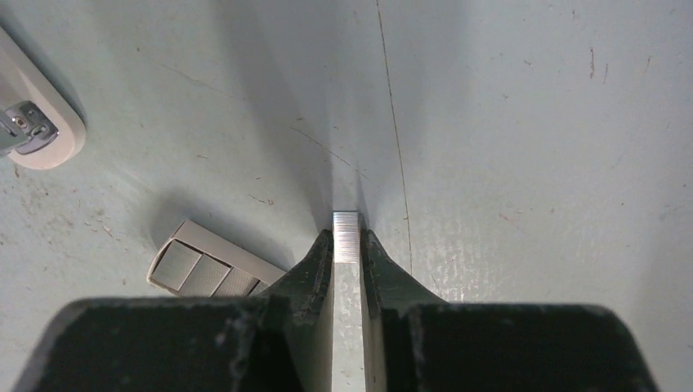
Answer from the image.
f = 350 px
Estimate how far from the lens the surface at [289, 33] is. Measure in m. 0.114 m
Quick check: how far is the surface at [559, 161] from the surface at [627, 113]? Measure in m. 0.027 m
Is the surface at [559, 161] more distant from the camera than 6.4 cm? yes
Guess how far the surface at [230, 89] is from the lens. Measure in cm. 12.2 cm
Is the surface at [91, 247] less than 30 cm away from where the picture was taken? yes
